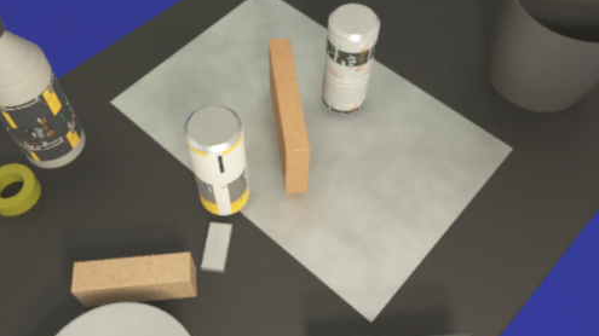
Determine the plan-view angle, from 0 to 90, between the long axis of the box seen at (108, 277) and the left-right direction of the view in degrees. 6 degrees
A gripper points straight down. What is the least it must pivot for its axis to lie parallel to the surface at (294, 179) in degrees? 0 degrees
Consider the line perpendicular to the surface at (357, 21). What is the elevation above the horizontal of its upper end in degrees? 90 degrees
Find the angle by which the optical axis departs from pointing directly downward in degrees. 31 degrees
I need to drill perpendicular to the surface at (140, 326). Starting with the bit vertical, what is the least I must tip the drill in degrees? 70 degrees
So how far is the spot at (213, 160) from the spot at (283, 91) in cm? 12 cm
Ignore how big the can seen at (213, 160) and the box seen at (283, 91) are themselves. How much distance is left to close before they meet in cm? 4 cm
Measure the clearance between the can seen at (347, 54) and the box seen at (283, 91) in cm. 4 cm
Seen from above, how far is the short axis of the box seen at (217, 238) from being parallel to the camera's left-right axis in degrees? 4 degrees
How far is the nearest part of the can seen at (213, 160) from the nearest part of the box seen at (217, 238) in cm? 1 cm
